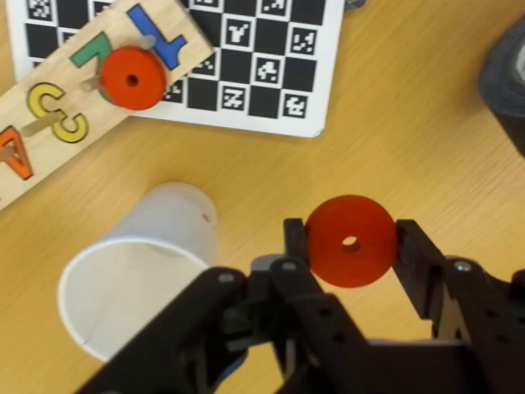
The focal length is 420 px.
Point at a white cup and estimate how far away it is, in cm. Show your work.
Location: (171, 221)
Edge pixels: (67, 329), (212, 201)
Size in pixels = √((212 − 67)² + (329 − 201)²) = 193 px
Physical size ≈ 12.2 cm
Distance from the camera = focal length × physical size ÷ size in pixels = 420 × 12.2 ÷ 193 = 26.5 cm
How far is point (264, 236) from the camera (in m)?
0.33
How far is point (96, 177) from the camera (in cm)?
30.7
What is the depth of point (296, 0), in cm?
24.8
